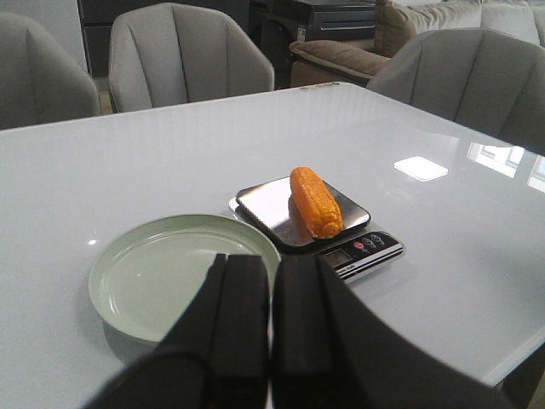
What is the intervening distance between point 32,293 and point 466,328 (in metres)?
0.449

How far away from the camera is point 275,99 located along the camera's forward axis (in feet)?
3.410

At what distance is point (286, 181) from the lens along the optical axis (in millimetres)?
598

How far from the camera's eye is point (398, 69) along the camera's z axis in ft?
3.759

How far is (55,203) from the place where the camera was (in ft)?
1.928

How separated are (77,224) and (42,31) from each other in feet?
2.325

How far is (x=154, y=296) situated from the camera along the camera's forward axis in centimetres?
43.3

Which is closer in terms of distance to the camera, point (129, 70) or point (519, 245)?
point (519, 245)

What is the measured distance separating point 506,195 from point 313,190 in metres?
0.371

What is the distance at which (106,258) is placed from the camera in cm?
45.1

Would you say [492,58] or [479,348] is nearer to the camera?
[479,348]

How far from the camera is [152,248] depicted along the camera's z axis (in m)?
0.494

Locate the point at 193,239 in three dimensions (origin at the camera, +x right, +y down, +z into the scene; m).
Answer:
(-0.098, 0.067, 0.513)

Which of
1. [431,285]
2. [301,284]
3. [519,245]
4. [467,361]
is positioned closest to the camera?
[301,284]

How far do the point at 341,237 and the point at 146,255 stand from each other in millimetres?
230

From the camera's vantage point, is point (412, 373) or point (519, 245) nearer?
point (412, 373)

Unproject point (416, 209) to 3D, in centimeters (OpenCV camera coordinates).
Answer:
(21.5, 3.5, 62.8)

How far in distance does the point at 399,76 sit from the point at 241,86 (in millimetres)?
465

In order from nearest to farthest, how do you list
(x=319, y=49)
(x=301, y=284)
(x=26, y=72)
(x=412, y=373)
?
(x=412, y=373)
(x=301, y=284)
(x=26, y=72)
(x=319, y=49)

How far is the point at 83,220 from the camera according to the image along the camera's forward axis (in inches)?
21.92

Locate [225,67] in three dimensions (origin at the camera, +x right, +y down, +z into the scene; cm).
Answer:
(-14.7, -36.2, 128.5)

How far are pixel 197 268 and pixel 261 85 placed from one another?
2.923 feet

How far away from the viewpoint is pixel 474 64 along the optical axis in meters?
1.125
